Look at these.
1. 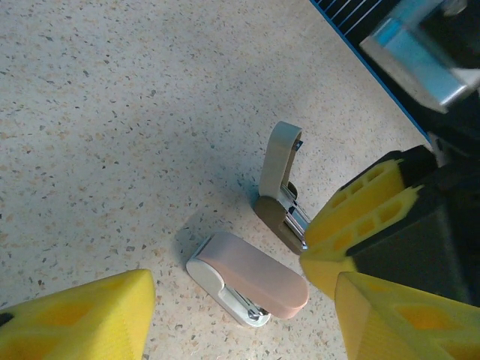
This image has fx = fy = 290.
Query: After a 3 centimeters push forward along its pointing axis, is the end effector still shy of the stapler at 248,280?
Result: yep
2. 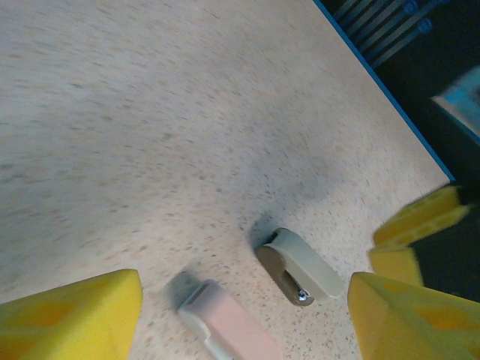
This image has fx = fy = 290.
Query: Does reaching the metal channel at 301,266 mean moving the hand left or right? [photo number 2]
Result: Right, I think.
